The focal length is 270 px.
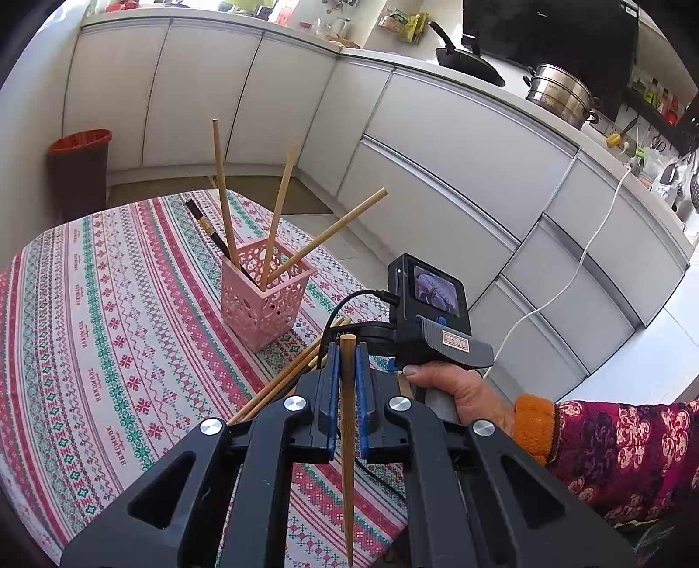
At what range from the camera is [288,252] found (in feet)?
0.959

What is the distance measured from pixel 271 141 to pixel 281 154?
0.103 metres

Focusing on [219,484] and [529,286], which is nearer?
[219,484]

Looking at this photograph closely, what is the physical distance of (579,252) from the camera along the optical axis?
1.606 feet

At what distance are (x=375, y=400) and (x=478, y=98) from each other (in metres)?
0.881

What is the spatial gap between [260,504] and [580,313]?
0.794 meters

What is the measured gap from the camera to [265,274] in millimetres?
284

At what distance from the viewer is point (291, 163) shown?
276 mm

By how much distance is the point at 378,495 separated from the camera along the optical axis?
0.709 ft

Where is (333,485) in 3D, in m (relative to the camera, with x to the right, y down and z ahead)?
(-0.016, 0.195, 0.212)

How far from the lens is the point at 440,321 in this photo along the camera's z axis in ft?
0.748

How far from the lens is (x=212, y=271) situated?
1.166 ft

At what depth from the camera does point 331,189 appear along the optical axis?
115.9 centimetres

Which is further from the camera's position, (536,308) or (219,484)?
(536,308)

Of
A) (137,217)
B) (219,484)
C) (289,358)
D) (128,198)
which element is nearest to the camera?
(219,484)

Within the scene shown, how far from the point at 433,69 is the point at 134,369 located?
1.046 metres

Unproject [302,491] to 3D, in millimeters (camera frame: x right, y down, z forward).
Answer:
(-45, 193, 197)
